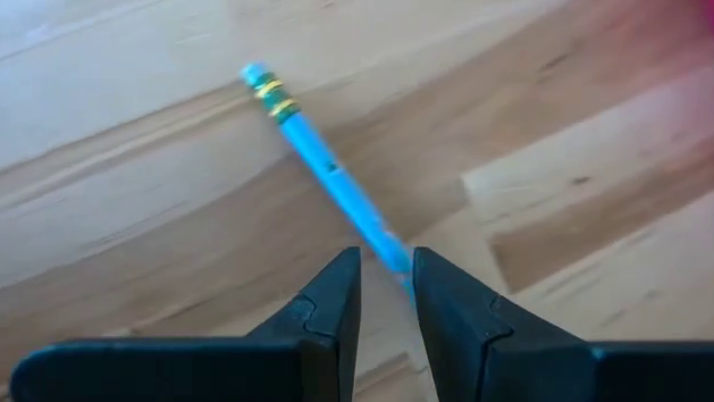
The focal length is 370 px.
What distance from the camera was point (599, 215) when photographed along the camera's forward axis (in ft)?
0.42

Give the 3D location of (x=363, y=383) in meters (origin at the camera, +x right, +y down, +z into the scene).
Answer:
(0.002, 0.057, 0.114)

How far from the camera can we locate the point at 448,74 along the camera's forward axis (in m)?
0.12

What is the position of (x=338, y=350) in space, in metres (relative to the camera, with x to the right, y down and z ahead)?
(-0.003, 0.026, 0.063)

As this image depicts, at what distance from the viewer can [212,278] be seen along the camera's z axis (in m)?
0.11

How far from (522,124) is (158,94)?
0.377 ft

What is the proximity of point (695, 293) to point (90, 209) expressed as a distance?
0.20 metres

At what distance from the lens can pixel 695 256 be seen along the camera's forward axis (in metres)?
0.13

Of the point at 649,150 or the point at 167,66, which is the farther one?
the point at 649,150

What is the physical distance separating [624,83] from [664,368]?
12.9 centimetres

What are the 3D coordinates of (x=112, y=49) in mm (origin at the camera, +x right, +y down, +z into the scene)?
(-69, -43, 104)

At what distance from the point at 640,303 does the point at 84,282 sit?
18.1cm

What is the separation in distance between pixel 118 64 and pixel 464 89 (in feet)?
0.34

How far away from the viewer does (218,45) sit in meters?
0.11

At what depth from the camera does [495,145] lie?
0.12 meters

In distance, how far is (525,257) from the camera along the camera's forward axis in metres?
0.12

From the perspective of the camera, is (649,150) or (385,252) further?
(649,150)

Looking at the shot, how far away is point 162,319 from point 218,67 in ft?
0.25

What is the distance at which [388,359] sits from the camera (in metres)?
0.12

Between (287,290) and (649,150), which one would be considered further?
(649,150)

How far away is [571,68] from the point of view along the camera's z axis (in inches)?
4.99
